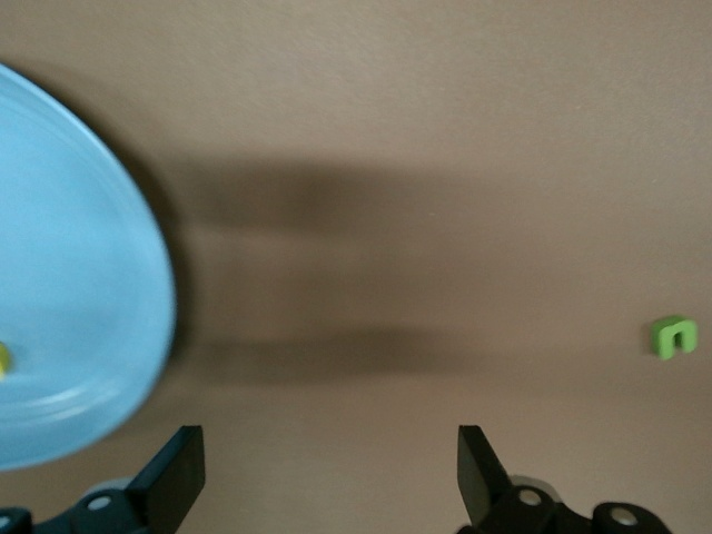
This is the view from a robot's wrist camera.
If the gripper moves 0.02 meters in the direction it points, is it still short of the blue plate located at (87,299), or not?

Yes.

How much higher or lower than the tool line is the blue plate, as seen by the wrist camera?

Offset is 0.045 meters up.

How much lateral travel brings the tool tip in line with the blue plate?

Around 0.122 meters left.

